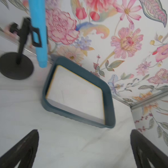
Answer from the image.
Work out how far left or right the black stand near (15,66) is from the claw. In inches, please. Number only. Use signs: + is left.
+10.2
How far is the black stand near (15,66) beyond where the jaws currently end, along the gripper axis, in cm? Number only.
27.3
